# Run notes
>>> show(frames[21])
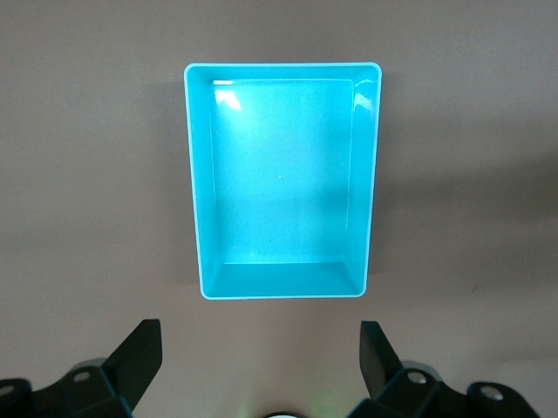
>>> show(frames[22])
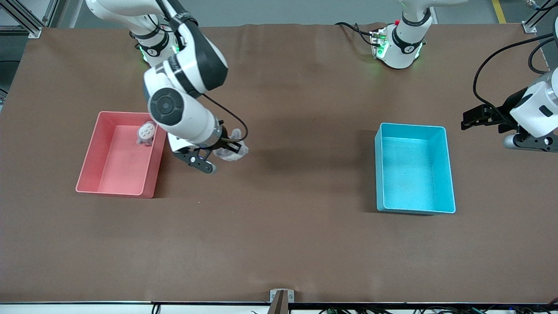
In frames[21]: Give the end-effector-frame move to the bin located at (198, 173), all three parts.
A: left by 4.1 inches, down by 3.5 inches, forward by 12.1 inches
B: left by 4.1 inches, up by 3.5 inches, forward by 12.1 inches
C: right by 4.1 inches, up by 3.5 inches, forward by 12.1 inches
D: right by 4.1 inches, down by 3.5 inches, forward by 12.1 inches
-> B
